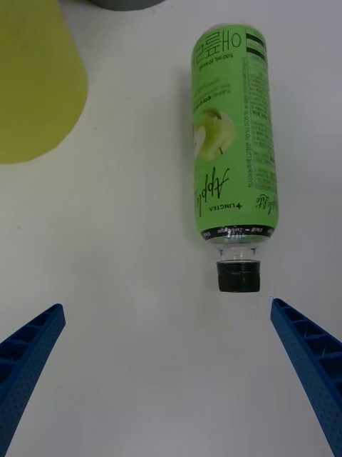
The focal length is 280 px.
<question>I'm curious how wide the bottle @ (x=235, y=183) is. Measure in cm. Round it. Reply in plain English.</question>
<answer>The real-world width of the bottle @ (x=235, y=183) is close to 6 cm.</answer>
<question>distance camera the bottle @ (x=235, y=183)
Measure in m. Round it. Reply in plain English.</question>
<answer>The distance between the lens and the bottle @ (x=235, y=183) is 0.19 m.</answer>
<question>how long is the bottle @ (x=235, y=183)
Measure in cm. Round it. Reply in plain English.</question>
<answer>In real life, the bottle @ (x=235, y=183) is about 20 cm long.</answer>
